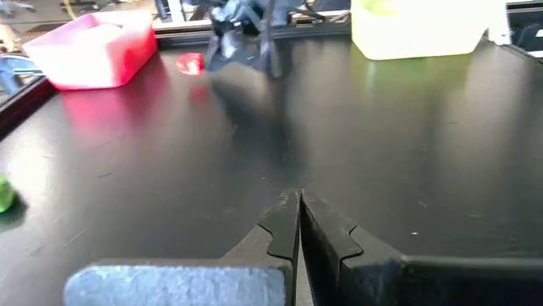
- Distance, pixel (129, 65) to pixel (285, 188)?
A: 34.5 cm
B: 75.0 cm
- A
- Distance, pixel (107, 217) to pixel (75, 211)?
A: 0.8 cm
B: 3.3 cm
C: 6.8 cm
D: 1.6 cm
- B
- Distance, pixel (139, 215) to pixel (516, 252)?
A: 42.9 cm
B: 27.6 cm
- B
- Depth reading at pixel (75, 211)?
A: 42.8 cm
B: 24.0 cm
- B
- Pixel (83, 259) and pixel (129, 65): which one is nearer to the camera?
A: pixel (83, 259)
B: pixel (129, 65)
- A
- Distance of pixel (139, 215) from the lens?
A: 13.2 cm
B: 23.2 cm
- B
